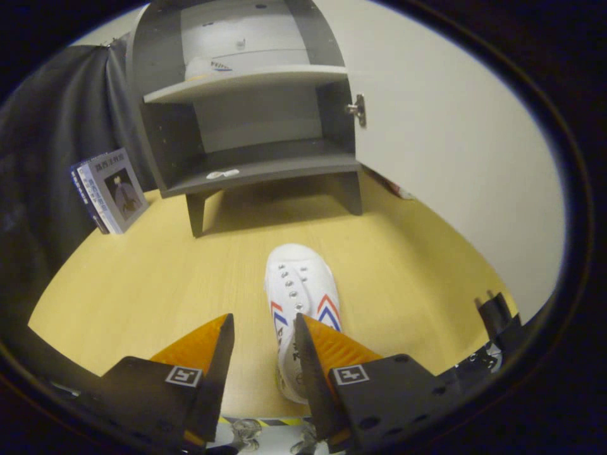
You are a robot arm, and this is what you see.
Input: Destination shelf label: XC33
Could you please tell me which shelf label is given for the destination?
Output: XC33
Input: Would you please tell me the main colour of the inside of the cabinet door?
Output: White
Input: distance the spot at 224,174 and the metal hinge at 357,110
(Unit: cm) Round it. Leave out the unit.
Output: 25
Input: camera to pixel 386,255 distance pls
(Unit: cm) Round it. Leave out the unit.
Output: 32
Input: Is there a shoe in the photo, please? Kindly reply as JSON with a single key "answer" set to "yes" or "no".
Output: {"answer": "yes"}
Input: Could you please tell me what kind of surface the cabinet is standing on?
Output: A light wooden surface
